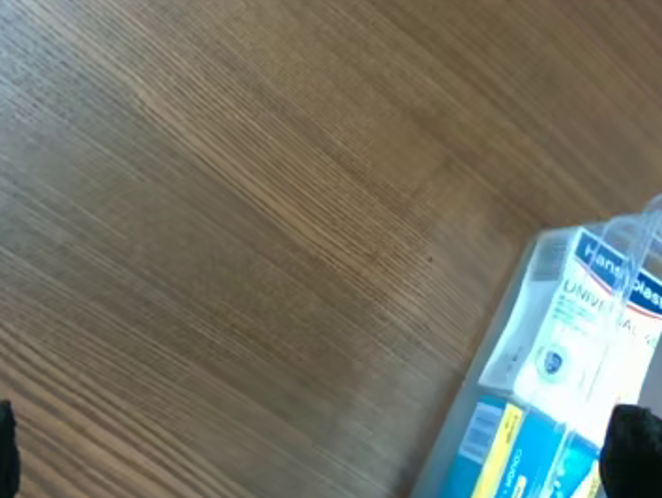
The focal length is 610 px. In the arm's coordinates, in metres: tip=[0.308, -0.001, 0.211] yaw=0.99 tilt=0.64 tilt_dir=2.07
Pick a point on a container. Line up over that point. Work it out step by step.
Container: at (655, 319)
Spot straight below the gripper: (161, 328)
Offset right in the image ≈ 0.277 m
Offset up in the image ≈ 0.004 m
Image right, in the arm's axes = (cos(yaw), sin(yaw)) = (cos(0.99), sin(0.99)) = (0.549, 0.836)
Image up, in the arm's axes = (-sin(yaw), cos(yaw)) = (-0.836, 0.549)
Move = offset right × image right + offset up × image up = 0.277 × (0.549, 0.836) + 0.004 × (-0.836, 0.549) = (0.149, 0.234) m
Goal = tip + move = (0.308, -0.001) + (0.149, 0.234) = (0.457, 0.233) m
Distance to move = √(0.149² + 0.234²) = 0.277 m
Lined up before moving (within 0.02 m)? 0.277 ≥ 0.02, so no
